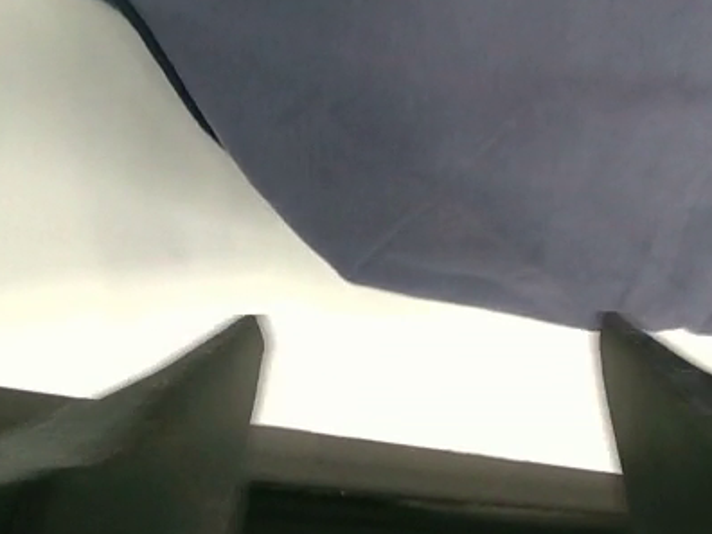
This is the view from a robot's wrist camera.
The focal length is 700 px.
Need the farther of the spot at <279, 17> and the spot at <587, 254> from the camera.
Of the pair the spot at <279, 17> and the spot at <587, 254>, the one farther out is the spot at <587, 254>.

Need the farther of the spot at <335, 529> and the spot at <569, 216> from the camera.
Of the pair the spot at <335, 529> and the spot at <569, 216>, the one farther out is the spot at <335, 529>.

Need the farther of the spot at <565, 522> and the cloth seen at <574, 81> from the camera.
Of the pair the spot at <565, 522> and the cloth seen at <574, 81>, the one farther out is the spot at <565, 522>.

